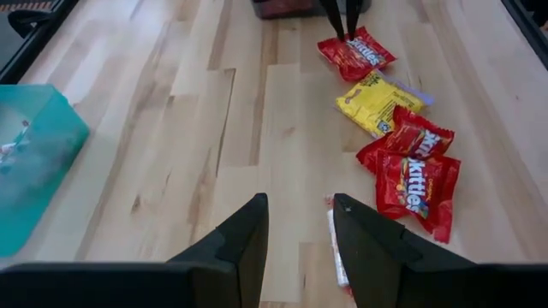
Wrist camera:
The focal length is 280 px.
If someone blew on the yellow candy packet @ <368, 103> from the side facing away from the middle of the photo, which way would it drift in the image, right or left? Left.
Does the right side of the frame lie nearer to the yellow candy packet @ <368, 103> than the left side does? Yes.
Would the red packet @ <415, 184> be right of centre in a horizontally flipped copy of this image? No.
